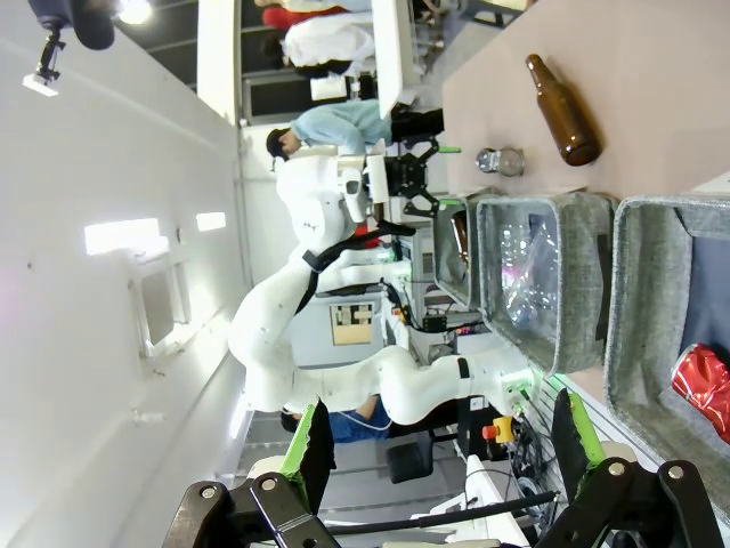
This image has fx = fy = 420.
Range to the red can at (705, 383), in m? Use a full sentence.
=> In camera coordinates, the red can at (705, 383) has a depth of 0.25 metres.
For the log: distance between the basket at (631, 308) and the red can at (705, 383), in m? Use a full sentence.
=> As the crow flies, the basket at (631, 308) to the red can at (705, 383) is 0.12 metres.
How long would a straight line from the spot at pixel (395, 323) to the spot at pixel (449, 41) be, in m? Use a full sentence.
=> In the real scene, the spot at pixel (395, 323) and the spot at pixel (449, 41) are separated by 2.37 metres, point to point.
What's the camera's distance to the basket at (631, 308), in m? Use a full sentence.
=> Along the camera's viewing axis, the basket at (631, 308) is 0.35 metres out.
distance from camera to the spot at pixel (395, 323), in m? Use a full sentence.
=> The estimated depth of the spot at pixel (395, 323) from the camera is 3.01 metres.
